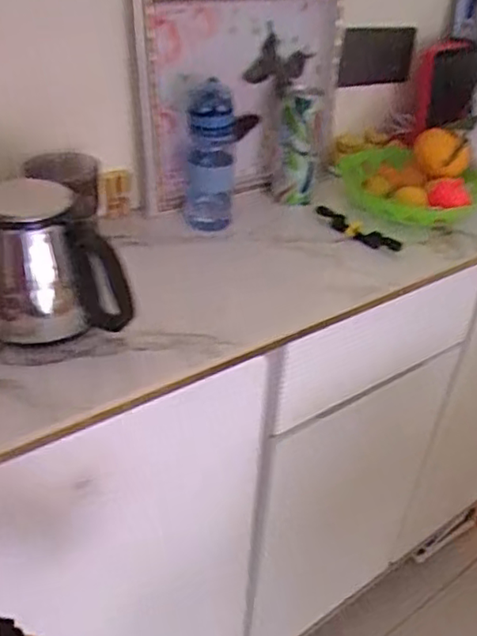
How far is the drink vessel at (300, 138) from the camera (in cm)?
91.2
